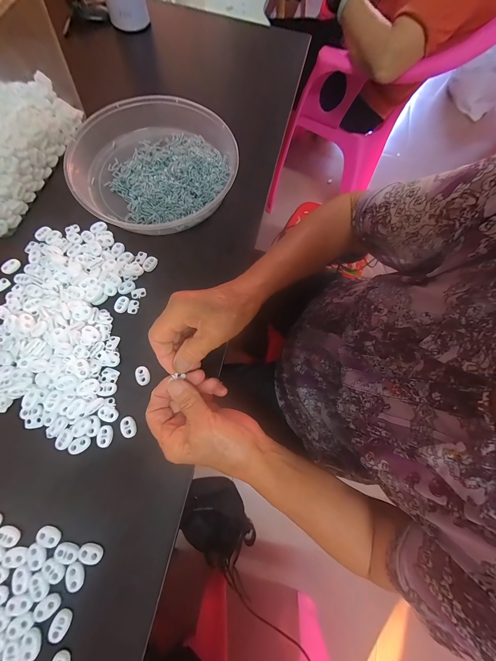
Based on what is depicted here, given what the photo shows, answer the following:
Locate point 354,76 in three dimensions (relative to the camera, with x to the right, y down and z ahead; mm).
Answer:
(308, -736, 694)

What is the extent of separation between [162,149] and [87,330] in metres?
0.306

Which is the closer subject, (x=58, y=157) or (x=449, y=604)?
(x=449, y=604)

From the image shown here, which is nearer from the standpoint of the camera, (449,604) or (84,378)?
(449,604)

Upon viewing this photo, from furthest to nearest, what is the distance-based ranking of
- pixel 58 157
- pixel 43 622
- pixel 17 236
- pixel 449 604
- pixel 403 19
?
pixel 403 19, pixel 58 157, pixel 17 236, pixel 43 622, pixel 449 604

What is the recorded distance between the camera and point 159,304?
32.2cm

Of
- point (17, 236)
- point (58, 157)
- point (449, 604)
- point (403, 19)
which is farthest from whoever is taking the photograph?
point (403, 19)

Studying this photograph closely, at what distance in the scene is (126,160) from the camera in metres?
0.383

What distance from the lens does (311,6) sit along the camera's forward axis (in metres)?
1.465

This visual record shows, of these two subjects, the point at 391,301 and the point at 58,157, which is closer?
the point at 391,301

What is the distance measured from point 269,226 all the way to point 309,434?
1.026m

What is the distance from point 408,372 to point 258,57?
771mm

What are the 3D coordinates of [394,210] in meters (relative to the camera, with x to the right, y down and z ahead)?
(0.148, -0.122, 0.242)

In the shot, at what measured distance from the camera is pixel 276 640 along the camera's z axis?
2.168ft

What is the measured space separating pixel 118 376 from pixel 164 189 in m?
0.269

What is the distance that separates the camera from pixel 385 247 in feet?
0.867

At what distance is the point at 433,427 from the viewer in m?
0.199

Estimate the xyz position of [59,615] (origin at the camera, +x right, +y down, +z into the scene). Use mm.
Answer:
(-175, 263, 221)

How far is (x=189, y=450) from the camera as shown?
204 millimetres

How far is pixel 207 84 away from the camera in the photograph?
65.6 cm

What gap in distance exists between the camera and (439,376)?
0.196 m

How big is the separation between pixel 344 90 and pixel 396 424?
3.307 feet

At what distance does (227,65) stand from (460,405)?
86.2 cm
